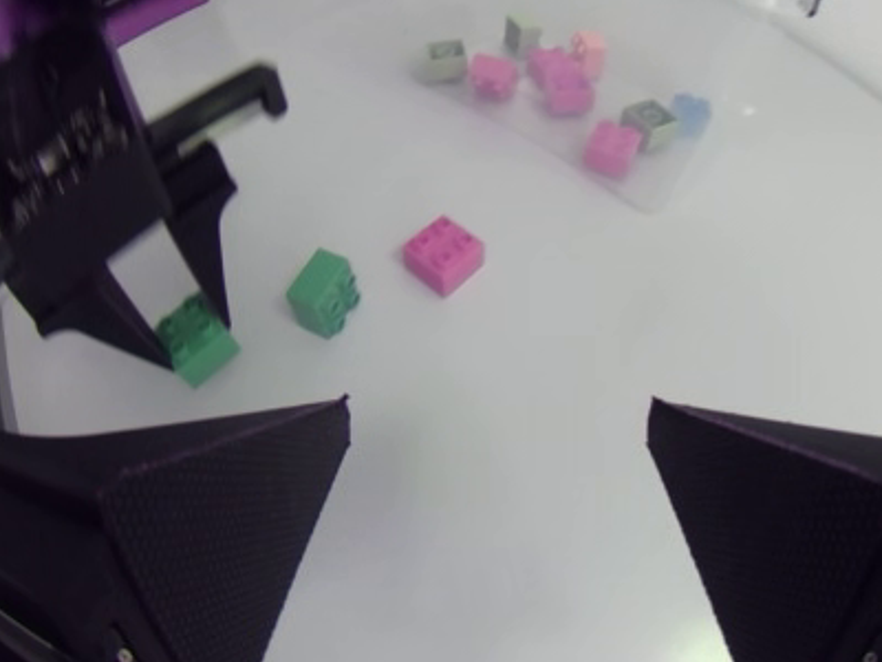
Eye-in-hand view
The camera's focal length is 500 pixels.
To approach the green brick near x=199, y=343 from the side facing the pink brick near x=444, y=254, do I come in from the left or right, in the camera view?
Right.
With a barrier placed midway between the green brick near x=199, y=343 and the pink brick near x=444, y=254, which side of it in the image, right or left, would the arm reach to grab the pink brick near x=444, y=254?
Right.
